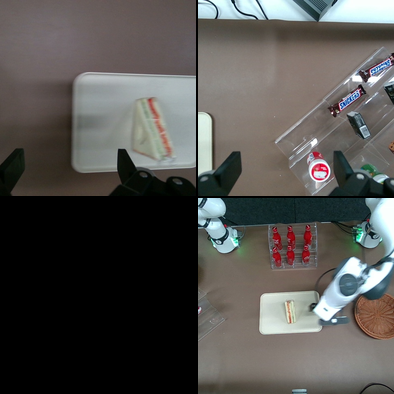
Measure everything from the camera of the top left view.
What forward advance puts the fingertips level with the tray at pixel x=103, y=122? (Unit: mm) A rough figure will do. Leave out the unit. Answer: 232
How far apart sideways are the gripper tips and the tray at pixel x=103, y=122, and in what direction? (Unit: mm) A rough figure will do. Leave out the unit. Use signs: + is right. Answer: 63
